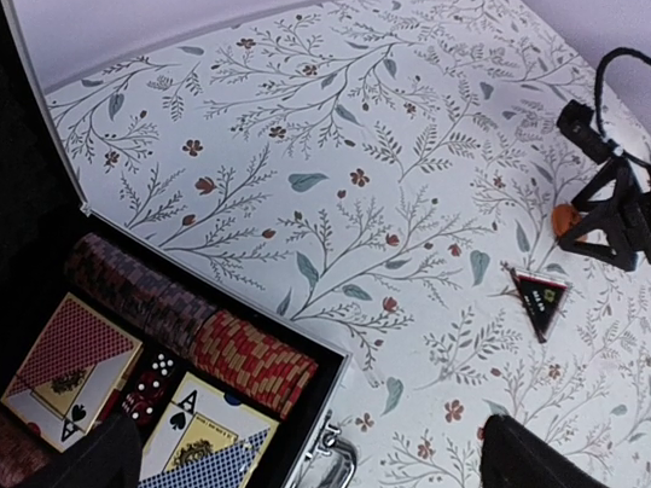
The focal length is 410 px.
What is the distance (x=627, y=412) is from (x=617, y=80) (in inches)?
20.14

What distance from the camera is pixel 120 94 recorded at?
335 millimetres

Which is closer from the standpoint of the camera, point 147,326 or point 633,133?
point 147,326

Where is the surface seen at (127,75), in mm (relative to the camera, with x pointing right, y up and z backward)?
(-192, 164, -346)

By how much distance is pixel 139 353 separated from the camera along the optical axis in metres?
0.232

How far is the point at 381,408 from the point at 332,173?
190 millimetres

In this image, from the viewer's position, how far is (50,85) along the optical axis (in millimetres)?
328

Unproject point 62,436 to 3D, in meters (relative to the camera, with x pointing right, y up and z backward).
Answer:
(-0.158, -0.118, -0.195)

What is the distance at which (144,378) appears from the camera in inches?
8.99

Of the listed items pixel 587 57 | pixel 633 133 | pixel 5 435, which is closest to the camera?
pixel 5 435

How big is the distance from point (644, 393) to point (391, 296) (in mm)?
292

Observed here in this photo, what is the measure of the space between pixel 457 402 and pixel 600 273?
21.5cm

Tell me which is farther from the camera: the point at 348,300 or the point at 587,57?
the point at 587,57

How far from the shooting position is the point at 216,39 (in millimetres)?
384

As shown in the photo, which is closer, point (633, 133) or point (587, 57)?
point (633, 133)

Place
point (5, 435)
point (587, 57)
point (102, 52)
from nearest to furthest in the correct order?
point (5, 435) < point (102, 52) < point (587, 57)

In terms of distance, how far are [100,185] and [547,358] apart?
0.397 meters

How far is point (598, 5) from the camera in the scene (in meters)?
0.496

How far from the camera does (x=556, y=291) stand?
0.329 metres

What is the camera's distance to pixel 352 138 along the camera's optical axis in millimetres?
360

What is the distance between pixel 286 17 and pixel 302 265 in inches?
11.71

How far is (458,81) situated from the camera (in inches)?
16.74

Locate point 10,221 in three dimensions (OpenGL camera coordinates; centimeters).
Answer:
(-18.0, 1.2, -18.8)
